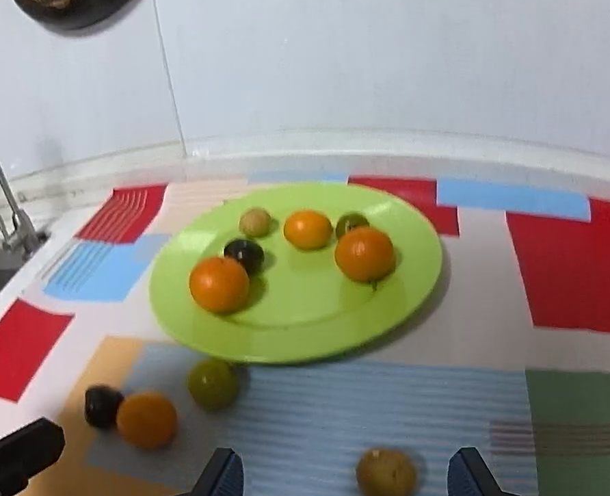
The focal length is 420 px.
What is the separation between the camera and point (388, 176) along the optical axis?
40.4 cm

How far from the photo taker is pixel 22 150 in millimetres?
505

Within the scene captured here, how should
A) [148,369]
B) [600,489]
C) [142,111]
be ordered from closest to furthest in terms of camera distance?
[600,489] → [148,369] → [142,111]

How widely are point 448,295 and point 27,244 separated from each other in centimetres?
49.5

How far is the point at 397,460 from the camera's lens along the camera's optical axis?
16.0 centimetres

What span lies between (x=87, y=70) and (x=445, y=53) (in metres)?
0.384

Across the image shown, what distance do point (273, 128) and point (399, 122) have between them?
0.125 metres

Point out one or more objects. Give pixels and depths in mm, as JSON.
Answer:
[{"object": "tan-brown fruit", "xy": [387, 476], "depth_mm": 156}]

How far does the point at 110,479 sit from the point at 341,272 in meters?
0.207

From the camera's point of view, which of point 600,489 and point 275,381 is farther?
point 275,381

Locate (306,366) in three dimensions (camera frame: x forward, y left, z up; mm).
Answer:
(241, 0, -69)

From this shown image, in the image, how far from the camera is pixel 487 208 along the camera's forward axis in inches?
14.39

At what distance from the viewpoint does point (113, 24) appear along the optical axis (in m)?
0.382

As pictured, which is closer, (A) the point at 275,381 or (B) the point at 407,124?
(A) the point at 275,381

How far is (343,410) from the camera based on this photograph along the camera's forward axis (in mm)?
212

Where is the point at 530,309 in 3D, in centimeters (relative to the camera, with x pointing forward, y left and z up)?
(25.8, -15.4, -3.7)

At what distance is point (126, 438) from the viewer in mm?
196

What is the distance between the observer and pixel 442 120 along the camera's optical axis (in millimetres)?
377
